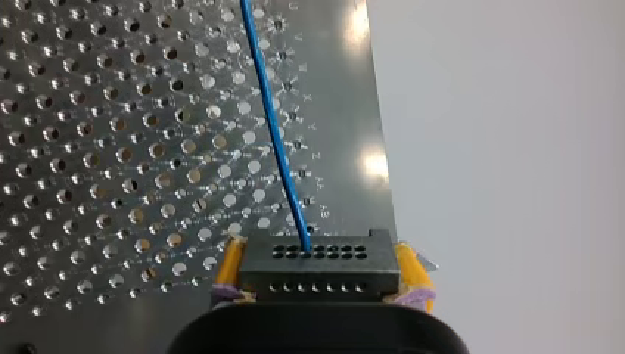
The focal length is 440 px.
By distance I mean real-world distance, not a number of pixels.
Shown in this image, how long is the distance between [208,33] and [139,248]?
0.15m

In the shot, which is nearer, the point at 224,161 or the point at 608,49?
the point at 224,161

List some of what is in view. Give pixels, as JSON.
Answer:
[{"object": "blue cable", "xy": [276, 140]}, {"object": "black connector", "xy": [320, 272]}]

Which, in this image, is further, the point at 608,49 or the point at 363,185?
the point at 608,49

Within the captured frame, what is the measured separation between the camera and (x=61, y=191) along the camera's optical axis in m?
0.28

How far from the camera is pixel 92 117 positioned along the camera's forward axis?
0.28 metres

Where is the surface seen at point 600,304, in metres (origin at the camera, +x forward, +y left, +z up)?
(0.381, -0.246, -0.099)

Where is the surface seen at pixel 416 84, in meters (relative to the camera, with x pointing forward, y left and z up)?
(0.336, -0.077, 0.079)

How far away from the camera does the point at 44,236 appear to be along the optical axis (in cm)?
28.1

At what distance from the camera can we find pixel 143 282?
0.29 m

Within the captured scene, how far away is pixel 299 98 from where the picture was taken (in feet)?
0.98

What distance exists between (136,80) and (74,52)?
39 millimetres

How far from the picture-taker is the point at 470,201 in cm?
35.4

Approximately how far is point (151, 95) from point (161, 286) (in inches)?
4.92

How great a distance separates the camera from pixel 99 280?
288mm

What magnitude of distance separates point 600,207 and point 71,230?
405 mm

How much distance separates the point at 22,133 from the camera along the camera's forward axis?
0.28 meters
